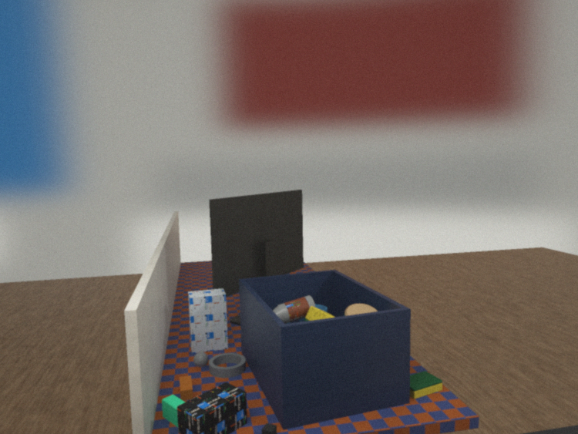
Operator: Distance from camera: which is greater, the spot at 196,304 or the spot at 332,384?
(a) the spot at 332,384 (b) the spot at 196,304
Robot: b
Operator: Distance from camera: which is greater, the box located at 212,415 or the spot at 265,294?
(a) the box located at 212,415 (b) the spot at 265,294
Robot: b
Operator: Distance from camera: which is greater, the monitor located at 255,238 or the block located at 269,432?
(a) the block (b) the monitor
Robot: b
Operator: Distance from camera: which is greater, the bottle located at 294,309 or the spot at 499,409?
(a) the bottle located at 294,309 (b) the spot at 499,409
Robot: b
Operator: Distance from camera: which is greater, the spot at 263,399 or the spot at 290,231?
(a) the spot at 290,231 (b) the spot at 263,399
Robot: a
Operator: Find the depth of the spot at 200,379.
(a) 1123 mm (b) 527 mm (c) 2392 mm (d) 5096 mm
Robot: a
